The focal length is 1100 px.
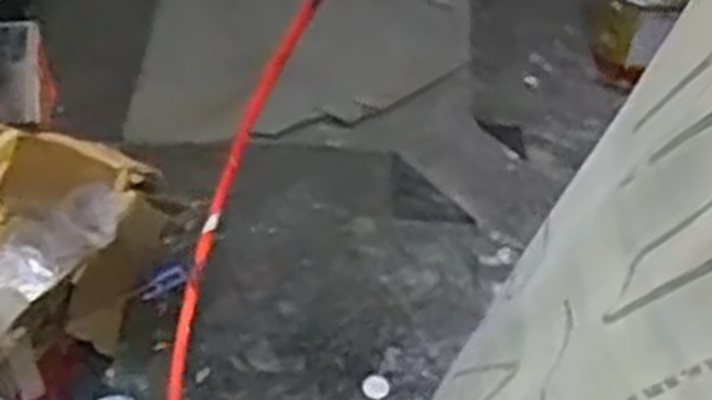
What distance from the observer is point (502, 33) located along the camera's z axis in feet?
7.32

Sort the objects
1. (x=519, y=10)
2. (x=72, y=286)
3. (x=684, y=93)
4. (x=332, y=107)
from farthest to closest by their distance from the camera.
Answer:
(x=519, y=10) > (x=332, y=107) > (x=72, y=286) > (x=684, y=93)

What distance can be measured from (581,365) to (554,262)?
0.212ft

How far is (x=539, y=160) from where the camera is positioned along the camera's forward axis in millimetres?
2028

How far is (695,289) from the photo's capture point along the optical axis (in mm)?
274

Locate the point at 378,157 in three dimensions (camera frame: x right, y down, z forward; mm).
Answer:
(39, -74, 1935)

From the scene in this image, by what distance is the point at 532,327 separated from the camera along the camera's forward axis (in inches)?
14.41

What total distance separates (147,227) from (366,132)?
0.53 meters

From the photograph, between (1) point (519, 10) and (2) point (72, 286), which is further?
(1) point (519, 10)

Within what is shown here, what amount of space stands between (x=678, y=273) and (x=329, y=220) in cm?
157.2

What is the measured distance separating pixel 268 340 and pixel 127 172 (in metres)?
0.33

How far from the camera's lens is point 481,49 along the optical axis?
2.20 m

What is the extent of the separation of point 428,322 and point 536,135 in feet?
1.69

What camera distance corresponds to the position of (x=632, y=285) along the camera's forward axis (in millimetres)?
315

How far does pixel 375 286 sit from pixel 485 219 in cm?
25.7

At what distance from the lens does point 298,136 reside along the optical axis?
1.97 metres

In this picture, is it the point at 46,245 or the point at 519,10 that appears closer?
the point at 46,245

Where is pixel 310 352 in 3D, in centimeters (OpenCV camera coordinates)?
(-6.8, 23.0, 167.9)

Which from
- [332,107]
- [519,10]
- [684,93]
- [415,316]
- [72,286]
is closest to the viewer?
[684,93]

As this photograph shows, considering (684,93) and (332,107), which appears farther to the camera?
(332,107)

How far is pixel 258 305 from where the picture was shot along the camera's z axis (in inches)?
68.81

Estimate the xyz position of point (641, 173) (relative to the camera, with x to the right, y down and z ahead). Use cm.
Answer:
(8.3, -0.8, 31.6)

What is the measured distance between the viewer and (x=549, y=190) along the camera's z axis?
2.00m
